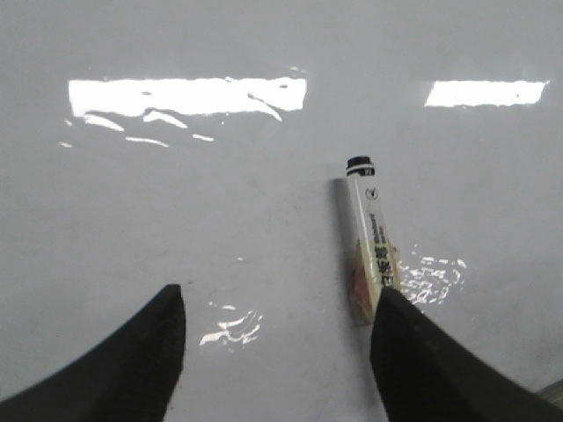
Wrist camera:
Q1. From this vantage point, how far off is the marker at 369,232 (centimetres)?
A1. Its depth is about 21.9 cm.

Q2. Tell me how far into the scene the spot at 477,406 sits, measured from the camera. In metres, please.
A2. Estimated at 0.066 m.

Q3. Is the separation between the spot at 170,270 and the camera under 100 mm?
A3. No.

